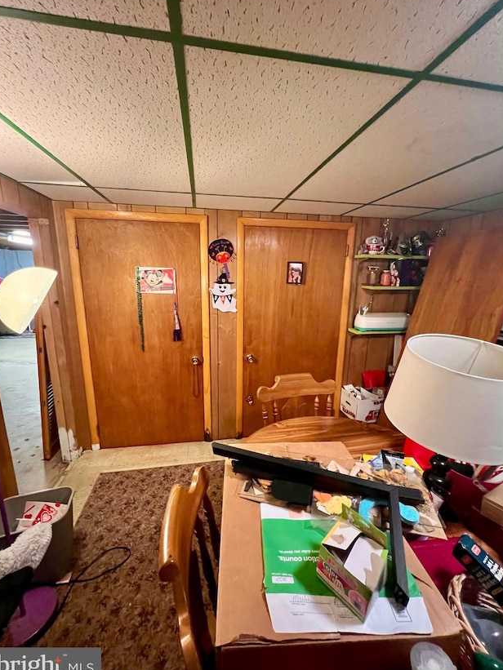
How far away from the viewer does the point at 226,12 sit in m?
0.53

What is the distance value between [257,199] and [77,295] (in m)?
1.60

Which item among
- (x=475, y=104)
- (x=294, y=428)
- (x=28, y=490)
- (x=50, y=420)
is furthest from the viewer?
(x=50, y=420)

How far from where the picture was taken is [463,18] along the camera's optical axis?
531 millimetres

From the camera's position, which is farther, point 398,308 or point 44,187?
point 398,308

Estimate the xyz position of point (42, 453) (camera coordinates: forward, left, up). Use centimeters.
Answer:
(228, 192, -109)

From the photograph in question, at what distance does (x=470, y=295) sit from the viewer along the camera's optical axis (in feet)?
6.10

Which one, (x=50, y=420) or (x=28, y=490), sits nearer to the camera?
(x=28, y=490)

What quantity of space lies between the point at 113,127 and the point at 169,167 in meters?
0.37

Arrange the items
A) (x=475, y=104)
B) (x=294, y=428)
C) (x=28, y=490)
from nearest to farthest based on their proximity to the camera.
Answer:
1. (x=475, y=104)
2. (x=294, y=428)
3. (x=28, y=490)

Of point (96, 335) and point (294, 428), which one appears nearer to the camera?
point (294, 428)

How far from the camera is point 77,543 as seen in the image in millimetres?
1523

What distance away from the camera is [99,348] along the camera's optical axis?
215 cm

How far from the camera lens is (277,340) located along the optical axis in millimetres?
2356

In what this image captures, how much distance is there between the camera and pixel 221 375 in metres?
2.36

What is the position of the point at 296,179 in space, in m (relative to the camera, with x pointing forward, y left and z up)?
(1.42, -0.25, 0.87)

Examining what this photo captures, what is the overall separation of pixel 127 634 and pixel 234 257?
91.2 inches

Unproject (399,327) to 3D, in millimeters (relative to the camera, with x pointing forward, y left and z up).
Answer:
(2366, -1385, 68)

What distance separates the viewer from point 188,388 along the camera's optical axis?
234 cm

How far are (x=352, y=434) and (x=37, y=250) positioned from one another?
2.53 m

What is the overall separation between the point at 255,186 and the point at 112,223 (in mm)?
1211

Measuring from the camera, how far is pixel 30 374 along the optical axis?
14.2 feet

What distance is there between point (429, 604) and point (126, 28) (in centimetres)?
156
